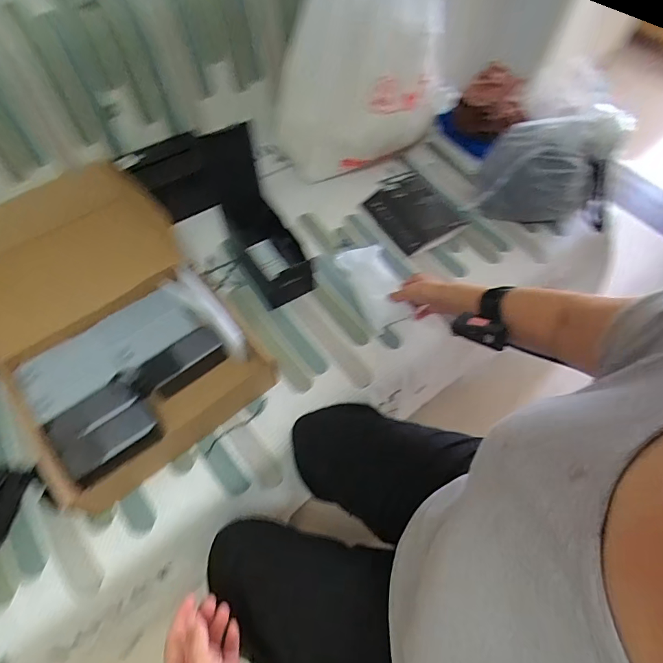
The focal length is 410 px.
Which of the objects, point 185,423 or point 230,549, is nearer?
point 230,549

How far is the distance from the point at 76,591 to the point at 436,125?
45.35 inches

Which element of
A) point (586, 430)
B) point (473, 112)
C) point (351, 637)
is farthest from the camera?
point (473, 112)

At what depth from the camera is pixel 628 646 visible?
182 millimetres

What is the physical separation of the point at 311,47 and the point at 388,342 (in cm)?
51.2

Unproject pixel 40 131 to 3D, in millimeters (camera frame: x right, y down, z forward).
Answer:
(-509, -350, 724)

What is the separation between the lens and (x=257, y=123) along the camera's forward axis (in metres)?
1.015

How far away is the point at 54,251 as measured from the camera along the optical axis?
2.673ft

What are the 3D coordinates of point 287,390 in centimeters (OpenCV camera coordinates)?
(-7.3, 9.8, 69.0)

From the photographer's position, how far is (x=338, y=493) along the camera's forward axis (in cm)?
60.7

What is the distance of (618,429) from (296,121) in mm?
936

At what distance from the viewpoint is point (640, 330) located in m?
0.321

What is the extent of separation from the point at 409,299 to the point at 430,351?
115mm

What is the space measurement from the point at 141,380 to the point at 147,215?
1.026ft

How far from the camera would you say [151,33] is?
75.9 cm

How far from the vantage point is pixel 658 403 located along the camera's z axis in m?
0.248

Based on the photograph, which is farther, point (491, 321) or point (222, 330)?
point (222, 330)

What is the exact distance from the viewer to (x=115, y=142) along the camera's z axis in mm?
805

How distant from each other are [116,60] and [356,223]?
0.527 metres

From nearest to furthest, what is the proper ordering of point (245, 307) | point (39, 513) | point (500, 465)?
point (500, 465) → point (39, 513) → point (245, 307)

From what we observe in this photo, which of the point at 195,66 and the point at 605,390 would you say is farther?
the point at 195,66

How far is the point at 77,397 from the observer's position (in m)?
0.618

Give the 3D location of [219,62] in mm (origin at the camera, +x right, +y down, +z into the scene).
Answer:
(-231, -554, 852)
